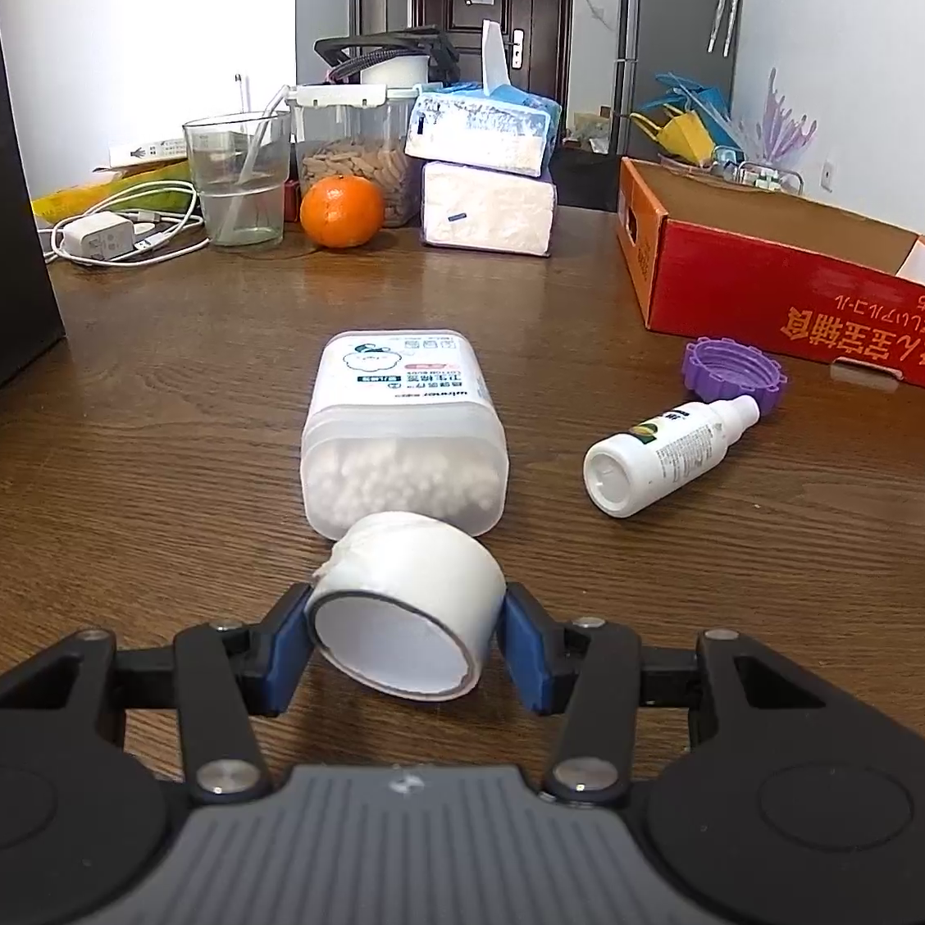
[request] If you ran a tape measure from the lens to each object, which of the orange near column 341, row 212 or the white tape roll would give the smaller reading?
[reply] the white tape roll
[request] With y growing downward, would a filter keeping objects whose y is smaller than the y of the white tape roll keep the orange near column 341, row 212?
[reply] yes
